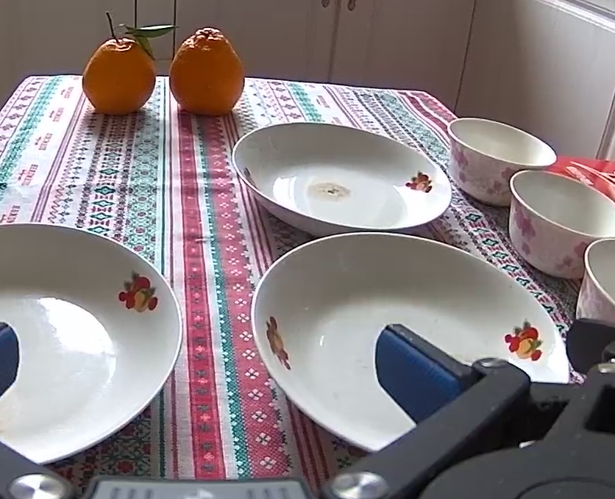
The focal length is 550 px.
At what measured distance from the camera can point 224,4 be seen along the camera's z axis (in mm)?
1110

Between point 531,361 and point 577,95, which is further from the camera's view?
point 577,95

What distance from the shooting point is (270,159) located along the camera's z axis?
18.53 inches

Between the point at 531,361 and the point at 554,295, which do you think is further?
the point at 554,295

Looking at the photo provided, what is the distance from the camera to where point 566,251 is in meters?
0.373

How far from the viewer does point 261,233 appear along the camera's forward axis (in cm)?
39.7

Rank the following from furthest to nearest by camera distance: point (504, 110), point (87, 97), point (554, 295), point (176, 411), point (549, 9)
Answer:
point (504, 110)
point (549, 9)
point (87, 97)
point (554, 295)
point (176, 411)

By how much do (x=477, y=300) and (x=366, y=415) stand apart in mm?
116

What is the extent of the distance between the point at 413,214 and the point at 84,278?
0.865 ft

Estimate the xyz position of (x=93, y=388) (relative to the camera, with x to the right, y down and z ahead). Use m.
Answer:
(-0.104, 0.071, 0.252)

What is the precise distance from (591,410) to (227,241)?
12.77 inches

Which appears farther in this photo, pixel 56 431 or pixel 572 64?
pixel 572 64

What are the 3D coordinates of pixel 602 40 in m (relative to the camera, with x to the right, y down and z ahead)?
(0.579, -0.369, 0.875)

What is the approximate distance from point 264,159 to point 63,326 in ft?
0.793

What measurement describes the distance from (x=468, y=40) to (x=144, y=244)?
1.221 metres

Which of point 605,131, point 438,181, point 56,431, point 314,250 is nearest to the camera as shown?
point 56,431

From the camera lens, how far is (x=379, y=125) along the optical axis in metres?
0.624

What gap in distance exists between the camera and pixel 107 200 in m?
0.403

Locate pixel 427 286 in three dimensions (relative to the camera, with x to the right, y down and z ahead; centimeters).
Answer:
(7.8, 2.5, 35.0)

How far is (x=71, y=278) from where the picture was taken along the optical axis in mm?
302

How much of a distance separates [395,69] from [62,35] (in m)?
0.801

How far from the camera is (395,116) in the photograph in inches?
26.05

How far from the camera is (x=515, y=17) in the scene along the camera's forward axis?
1.124 m
